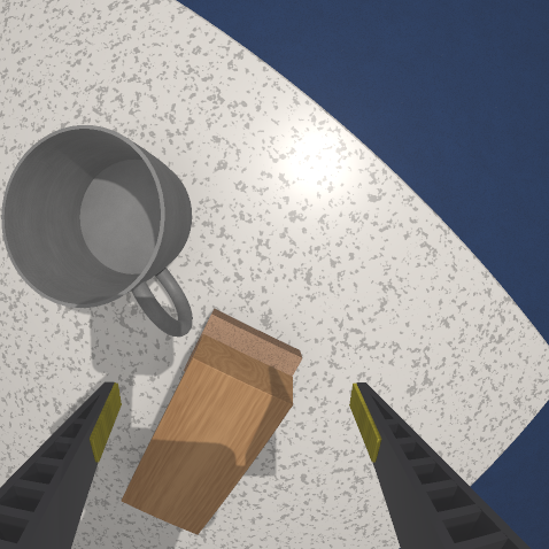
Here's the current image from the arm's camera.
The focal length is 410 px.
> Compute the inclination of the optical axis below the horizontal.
~82°
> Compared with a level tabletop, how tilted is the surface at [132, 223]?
~0°
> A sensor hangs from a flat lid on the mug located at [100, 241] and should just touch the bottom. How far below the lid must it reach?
~10 cm
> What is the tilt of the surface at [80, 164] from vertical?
~2°
